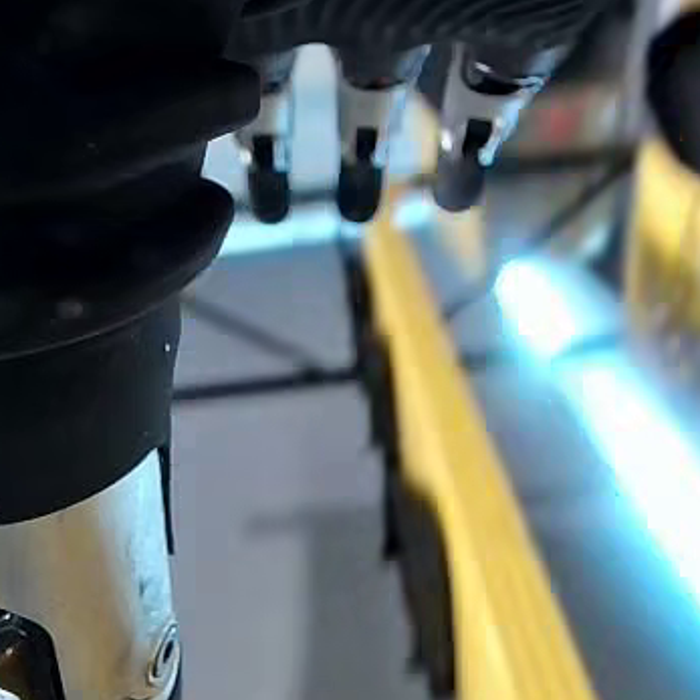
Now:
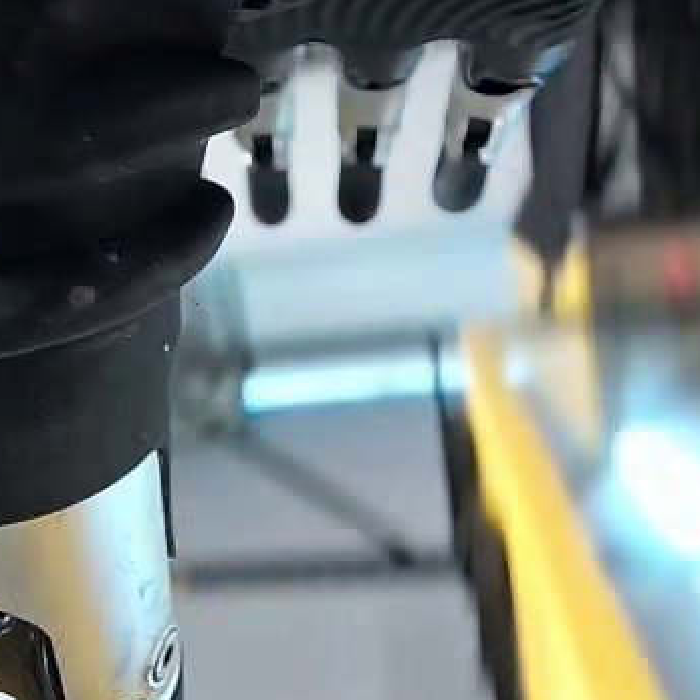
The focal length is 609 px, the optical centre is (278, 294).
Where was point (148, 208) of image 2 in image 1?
on the gripper
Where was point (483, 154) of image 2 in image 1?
on the gripper
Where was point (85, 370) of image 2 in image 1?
on the gripper
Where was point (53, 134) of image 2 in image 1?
on the gripper
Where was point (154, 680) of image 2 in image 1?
on the gripper
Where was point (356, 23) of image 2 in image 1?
on the gripper
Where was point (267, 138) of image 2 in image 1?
on the gripper
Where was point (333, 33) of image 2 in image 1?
on the gripper
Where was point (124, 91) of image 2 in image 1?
on the gripper
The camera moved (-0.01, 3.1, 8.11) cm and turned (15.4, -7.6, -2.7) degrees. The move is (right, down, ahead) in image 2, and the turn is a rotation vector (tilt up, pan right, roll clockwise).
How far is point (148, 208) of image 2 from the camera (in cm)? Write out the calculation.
Match in image 1: it moves with the camera, so can't triangulate
Estimated depth ≈ 7.3 cm
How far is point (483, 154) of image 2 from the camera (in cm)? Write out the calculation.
Match in image 1: it moves with the camera, so can't triangulate
Estimated depth ≈ 17.8 cm
